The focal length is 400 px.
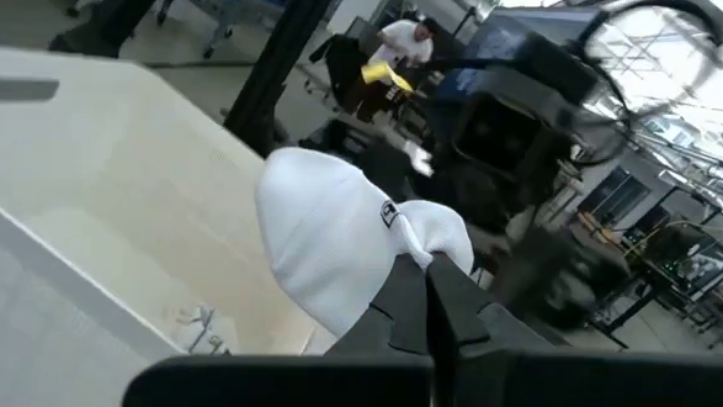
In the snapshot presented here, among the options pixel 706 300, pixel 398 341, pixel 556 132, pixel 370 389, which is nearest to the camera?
pixel 370 389

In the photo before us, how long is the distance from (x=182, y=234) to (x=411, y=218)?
49.9cm

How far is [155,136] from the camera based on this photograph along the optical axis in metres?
0.506

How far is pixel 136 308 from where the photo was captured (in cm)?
48.7

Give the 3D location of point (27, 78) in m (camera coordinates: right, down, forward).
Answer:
(-0.308, -0.115, 0.375)

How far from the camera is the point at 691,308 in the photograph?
4.163m

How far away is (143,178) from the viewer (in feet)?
1.723

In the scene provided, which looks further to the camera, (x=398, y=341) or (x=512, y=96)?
(x=512, y=96)

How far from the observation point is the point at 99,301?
0.768 ft

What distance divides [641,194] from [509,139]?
17.186 feet

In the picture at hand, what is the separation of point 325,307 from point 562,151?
18.2 cm

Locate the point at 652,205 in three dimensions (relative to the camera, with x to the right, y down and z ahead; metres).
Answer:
(3.298, 0.020, 4.372)

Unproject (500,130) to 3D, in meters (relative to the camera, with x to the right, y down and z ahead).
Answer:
(0.081, -0.042, 0.229)

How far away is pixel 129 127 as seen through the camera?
50.6cm

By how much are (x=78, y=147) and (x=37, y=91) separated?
10.3cm

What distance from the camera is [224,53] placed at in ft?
13.701

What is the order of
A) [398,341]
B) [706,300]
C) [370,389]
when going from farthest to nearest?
[706,300] > [398,341] > [370,389]

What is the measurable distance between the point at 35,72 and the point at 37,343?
0.261 meters

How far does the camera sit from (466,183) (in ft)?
0.784

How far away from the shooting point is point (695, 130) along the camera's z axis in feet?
13.565

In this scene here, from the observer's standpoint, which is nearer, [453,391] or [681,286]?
[453,391]

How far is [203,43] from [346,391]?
4.714m
